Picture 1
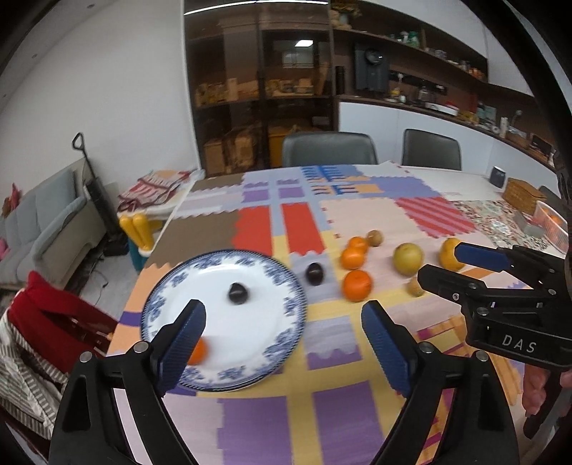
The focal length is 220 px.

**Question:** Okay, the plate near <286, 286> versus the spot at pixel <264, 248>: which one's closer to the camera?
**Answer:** The plate near <286, 286>

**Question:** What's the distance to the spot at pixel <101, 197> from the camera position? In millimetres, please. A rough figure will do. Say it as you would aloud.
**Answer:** One thousand three hundred twenty-nine millimetres

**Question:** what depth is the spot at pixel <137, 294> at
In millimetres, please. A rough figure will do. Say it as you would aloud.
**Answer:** Two hundred eighty-nine millimetres

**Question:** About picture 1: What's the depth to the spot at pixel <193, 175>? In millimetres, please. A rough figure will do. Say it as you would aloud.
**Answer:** One thousand two hundred sixty-three millimetres

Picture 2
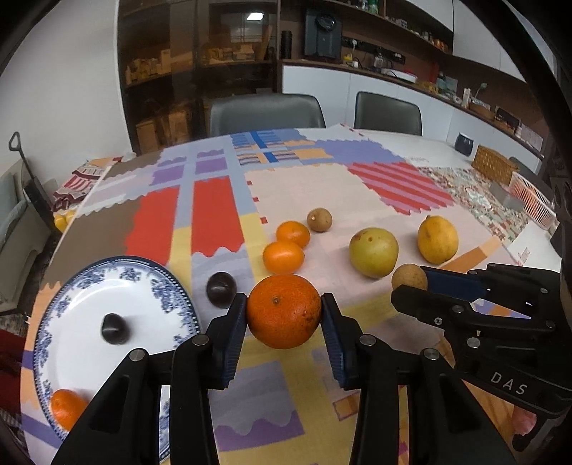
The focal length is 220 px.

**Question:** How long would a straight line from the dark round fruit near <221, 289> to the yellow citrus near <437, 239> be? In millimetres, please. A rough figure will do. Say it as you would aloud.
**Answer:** Two hundred twenty-five millimetres

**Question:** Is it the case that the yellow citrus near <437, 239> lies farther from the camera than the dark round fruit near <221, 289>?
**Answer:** Yes

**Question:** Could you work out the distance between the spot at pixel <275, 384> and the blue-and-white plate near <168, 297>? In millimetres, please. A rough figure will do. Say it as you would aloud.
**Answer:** One hundred seventeen millimetres

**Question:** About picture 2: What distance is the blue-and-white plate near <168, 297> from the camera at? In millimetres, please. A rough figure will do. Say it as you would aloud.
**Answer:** One hundred seventy-four millimetres

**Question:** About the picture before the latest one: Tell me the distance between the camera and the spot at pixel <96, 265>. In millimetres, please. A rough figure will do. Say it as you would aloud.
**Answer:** One thousand four hundred sixty-one millimetres

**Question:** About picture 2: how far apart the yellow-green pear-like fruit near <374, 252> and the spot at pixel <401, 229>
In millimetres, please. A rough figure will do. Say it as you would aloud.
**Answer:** One hundred twenty millimetres

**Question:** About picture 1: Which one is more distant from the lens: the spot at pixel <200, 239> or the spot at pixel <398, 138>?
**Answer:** The spot at pixel <398, 138>

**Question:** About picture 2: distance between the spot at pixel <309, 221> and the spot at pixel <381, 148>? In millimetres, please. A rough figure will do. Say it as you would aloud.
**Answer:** Four hundred twenty-two millimetres

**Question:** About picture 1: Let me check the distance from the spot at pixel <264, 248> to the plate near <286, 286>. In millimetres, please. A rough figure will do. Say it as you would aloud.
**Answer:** One hundred six millimetres

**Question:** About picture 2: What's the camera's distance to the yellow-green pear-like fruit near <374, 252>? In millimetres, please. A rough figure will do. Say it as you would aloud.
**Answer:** One hundred eighty-two millimetres

